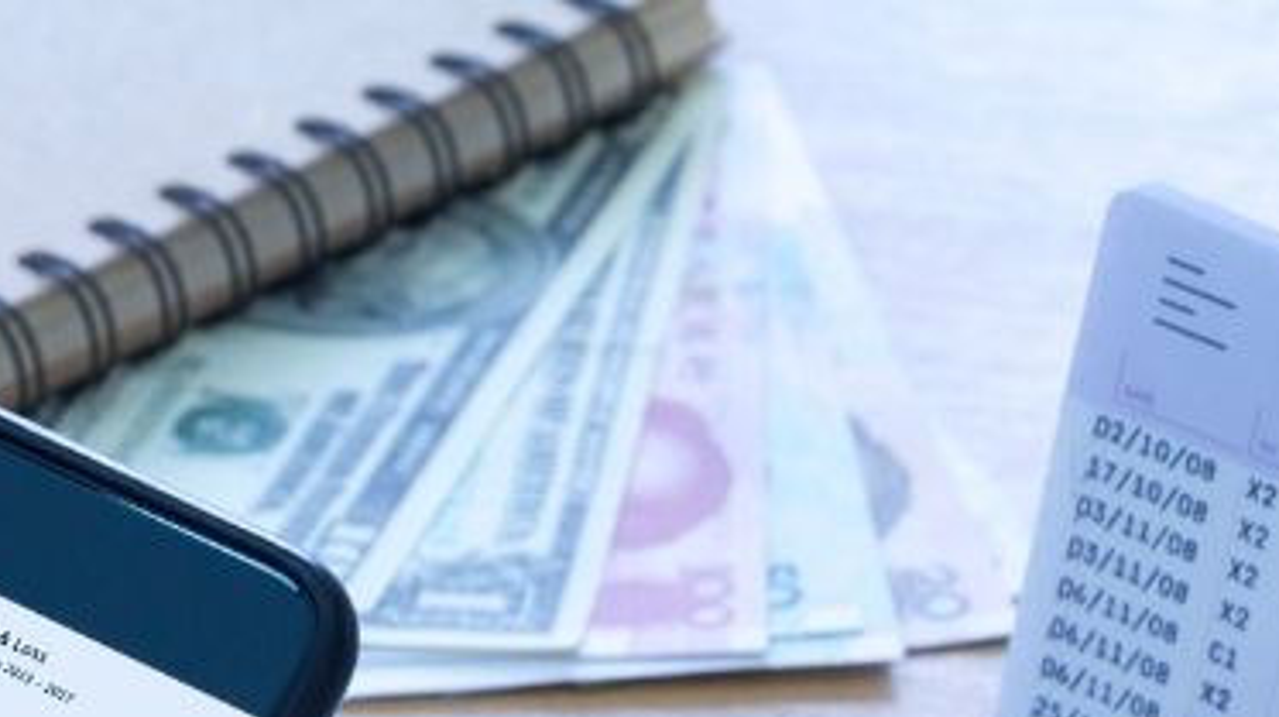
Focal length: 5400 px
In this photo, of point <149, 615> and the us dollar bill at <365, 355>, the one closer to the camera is point <149, 615>.
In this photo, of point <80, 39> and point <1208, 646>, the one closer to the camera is point <1208, 646>.
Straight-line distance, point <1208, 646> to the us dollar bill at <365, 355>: 18 cm.
